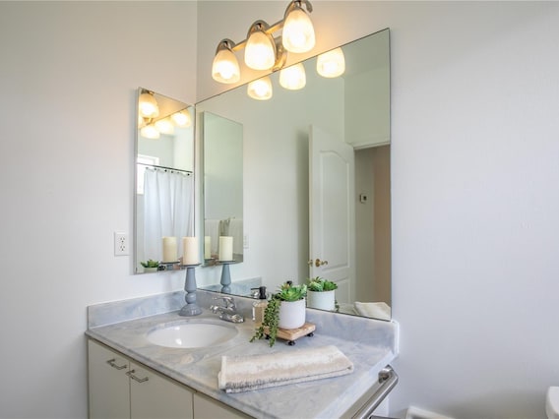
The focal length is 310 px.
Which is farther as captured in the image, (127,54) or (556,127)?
(127,54)

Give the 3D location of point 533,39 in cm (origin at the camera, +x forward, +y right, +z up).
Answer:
(83, 70, 47)

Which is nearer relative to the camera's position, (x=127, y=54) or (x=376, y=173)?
(x=376, y=173)

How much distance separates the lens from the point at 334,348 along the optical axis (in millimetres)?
973

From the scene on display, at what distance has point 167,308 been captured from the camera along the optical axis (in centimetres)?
163

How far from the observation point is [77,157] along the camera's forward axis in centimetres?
137

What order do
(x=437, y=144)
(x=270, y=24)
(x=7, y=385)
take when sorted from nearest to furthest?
(x=437, y=144)
(x=7, y=385)
(x=270, y=24)

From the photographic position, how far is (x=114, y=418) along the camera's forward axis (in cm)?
120

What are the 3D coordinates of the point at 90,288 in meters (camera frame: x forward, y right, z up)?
(1.39, -0.82, -0.34)

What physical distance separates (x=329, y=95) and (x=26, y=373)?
163cm

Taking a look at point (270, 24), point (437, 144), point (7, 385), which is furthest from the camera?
point (270, 24)

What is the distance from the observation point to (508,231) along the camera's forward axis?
859 mm

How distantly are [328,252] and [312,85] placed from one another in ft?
2.37

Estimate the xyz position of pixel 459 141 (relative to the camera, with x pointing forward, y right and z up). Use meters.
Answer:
(0.95, 0.56, 0.21)

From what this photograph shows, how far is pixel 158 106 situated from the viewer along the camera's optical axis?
1.63m

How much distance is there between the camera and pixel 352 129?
123cm

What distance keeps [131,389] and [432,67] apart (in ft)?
4.92

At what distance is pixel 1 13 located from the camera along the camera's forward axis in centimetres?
121

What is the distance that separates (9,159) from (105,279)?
60cm

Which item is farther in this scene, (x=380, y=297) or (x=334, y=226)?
(x=334, y=226)

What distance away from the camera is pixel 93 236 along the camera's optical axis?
1397mm

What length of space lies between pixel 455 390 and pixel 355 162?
0.83 metres

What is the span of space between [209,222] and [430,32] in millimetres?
1336
